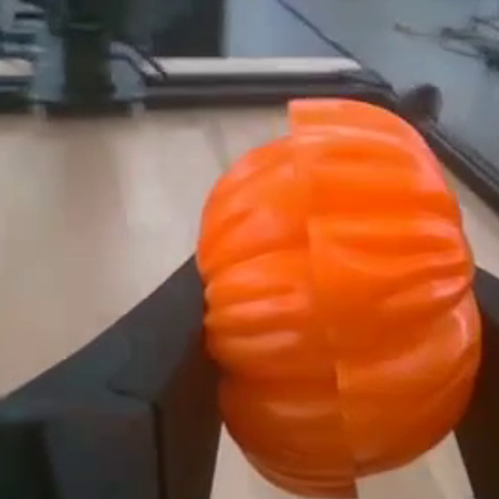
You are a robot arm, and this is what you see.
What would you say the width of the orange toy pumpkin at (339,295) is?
about 3.6 cm
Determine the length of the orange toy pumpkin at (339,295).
about 5.6 cm
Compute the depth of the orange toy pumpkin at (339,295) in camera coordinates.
about 7.9 cm
